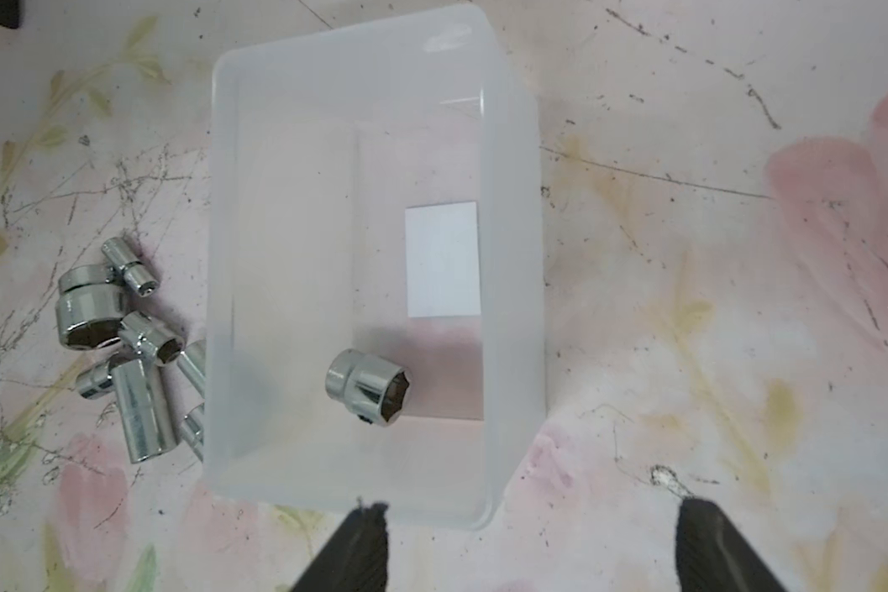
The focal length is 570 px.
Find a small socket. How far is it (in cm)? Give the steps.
Location: (369, 383)
Endpoints: (327, 370), (403, 402)
Span in pixels = √((403 − 327)² + (402 − 370)²) = 82 px
Actual span ≈ 3.5 cm
Distance from the camera = focal length × actual span ÷ span in pixels = 570 × 3.5 ÷ 82 = 24.3 cm
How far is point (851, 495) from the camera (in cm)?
19.1
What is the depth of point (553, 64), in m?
0.238
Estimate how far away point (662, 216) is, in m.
0.219
